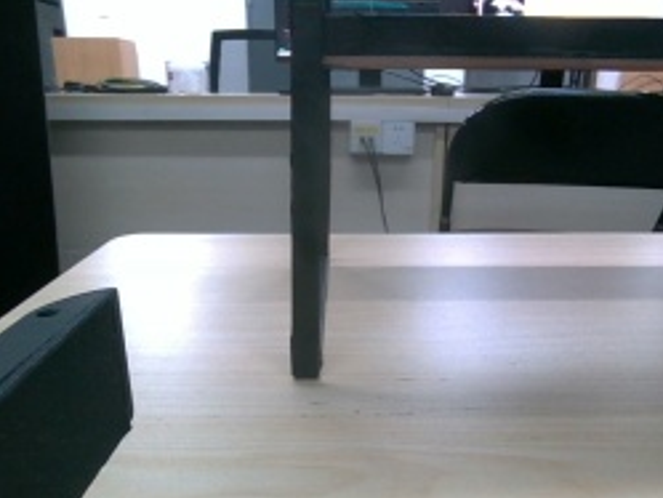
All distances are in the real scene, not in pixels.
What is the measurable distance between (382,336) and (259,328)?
0.071 m

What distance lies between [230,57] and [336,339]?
84.34 inches

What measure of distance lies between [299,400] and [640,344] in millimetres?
192

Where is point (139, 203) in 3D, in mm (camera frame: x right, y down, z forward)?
(-510, -120, 1559)

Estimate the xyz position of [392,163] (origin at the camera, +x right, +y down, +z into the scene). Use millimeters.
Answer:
(166, -229, 1565)

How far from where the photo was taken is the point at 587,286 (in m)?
0.399

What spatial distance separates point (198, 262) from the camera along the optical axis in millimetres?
448

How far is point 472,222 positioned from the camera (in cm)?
151.1

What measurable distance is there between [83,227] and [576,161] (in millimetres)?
1237

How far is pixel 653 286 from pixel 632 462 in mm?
221

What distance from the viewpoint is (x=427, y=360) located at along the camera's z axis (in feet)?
0.969

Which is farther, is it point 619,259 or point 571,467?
point 619,259

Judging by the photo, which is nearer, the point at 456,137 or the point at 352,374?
the point at 352,374

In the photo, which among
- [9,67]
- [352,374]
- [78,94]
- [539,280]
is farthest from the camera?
[78,94]

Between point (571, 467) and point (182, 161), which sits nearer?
point (571, 467)

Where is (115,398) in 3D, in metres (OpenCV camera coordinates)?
(-0.035, 0.024, 0.093)

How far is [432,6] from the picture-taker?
173.7cm

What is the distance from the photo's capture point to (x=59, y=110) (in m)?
1.490

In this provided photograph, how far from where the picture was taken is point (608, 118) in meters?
0.953

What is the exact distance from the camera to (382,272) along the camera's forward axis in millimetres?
422

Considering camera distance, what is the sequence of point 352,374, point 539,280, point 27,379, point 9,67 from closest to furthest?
point 27,379 → point 352,374 → point 539,280 → point 9,67

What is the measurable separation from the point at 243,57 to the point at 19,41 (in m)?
1.161

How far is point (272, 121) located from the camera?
1509mm
